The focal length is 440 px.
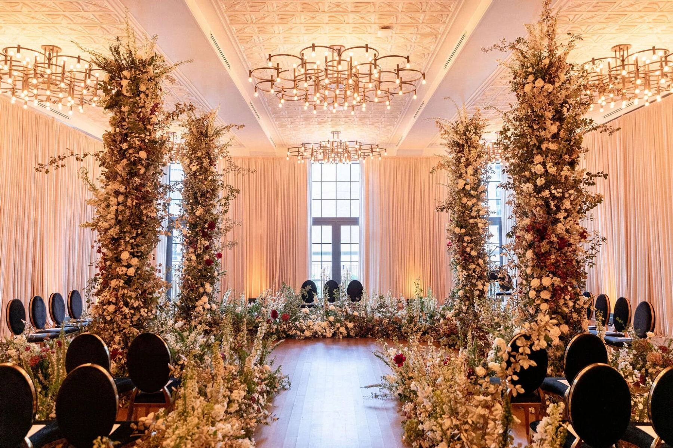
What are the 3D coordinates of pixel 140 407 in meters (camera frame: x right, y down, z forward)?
(-1.84, 1.72, 4.16)

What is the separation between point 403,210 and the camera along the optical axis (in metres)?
12.2

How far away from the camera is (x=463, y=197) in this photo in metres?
6.91

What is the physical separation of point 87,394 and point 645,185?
9105 mm

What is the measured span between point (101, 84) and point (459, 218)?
520cm

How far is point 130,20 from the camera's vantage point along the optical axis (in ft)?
16.6

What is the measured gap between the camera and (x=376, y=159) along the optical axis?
40.4 feet

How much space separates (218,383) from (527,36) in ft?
17.0

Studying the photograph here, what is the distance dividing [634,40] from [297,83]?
4614 millimetres

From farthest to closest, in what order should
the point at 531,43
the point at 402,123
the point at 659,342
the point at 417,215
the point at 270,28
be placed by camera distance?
the point at 417,215
the point at 402,123
the point at 659,342
the point at 270,28
the point at 531,43

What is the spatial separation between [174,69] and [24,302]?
4906 millimetres

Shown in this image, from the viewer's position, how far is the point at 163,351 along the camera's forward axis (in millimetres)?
3822

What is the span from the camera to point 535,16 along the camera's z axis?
4.88m

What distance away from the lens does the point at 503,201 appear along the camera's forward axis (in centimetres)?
1272

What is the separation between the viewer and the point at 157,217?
466 centimetres

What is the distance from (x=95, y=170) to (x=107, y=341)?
6829 mm

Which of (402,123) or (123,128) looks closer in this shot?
(123,128)

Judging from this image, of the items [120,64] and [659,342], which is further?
[659,342]

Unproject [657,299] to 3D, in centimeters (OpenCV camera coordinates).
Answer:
(560, 133, 775)

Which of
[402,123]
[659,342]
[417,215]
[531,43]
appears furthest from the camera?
[417,215]

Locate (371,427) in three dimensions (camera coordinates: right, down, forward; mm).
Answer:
(344, 1985, 4324)

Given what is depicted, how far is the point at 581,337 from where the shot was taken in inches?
148

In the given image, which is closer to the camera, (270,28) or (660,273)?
(270,28)
